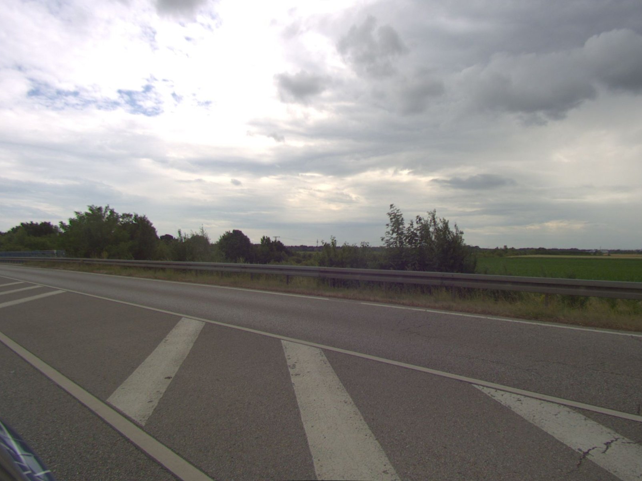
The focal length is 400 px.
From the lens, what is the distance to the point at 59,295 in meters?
12.5

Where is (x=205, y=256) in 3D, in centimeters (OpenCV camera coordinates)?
(-615, 83, 2143)

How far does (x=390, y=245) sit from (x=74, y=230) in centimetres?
3249

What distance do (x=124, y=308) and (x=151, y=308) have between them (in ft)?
2.33

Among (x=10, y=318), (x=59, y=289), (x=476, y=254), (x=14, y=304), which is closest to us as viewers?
(x=10, y=318)

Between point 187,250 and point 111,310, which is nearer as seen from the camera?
point 111,310

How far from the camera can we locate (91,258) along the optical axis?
2710 centimetres

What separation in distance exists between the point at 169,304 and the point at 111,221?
28.3 metres

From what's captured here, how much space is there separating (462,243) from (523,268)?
69303 mm

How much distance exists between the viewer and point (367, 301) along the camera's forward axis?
32.8ft

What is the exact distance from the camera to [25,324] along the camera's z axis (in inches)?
311

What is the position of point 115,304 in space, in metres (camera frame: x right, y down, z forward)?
(-5.26, 1.58, 10.37)

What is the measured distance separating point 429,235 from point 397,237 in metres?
1.30

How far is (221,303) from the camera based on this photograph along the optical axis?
1012 cm

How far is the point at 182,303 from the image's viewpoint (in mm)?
10243

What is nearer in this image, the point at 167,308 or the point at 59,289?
the point at 167,308

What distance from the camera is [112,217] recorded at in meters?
35.3

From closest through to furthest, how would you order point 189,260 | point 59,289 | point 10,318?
point 10,318 → point 59,289 → point 189,260

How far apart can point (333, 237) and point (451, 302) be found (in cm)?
526

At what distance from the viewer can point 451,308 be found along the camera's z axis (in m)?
8.61

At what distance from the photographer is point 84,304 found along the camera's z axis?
10.5 meters

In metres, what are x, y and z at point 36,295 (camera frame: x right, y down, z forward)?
(-8.76, 1.66, 12.50)

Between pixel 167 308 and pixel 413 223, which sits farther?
pixel 413 223
